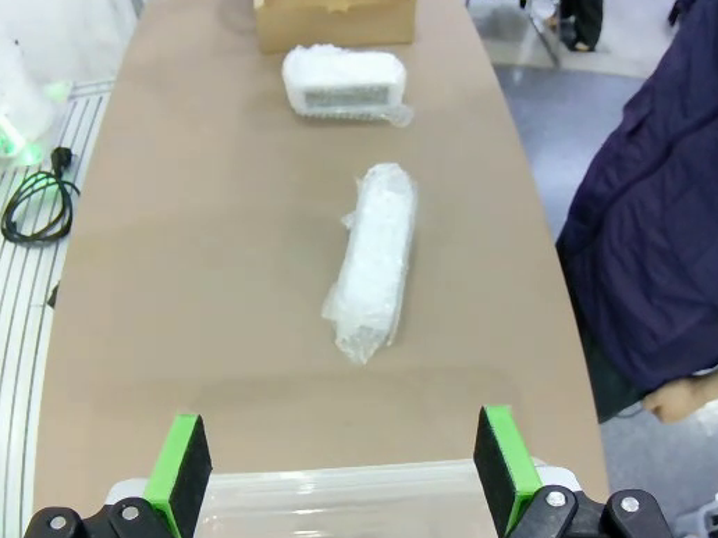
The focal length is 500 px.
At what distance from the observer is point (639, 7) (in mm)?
2584

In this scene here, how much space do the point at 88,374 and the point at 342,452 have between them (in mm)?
286

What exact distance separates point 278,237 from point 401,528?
34.2cm

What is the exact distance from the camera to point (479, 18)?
2.34 meters

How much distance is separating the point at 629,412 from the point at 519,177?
1.15 m

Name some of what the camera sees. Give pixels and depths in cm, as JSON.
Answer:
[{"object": "tub", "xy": [348, 512], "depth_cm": 44.1}]

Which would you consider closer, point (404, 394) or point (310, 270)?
point (404, 394)

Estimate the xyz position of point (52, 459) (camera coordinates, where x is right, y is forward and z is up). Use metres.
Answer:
(-0.322, 0.440, -0.201)

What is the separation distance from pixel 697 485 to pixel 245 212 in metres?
1.59

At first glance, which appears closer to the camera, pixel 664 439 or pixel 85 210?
pixel 85 210

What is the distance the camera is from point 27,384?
1.990ft

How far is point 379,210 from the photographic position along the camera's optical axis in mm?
500

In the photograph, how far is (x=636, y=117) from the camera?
55.0cm

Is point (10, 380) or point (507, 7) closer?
point (10, 380)

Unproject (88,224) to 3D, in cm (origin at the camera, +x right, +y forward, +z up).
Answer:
(-34.4, 58.3, 5.9)

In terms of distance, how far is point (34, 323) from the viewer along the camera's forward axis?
65.3 cm

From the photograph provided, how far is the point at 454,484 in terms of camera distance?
0.45 metres

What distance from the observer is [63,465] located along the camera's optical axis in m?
0.44
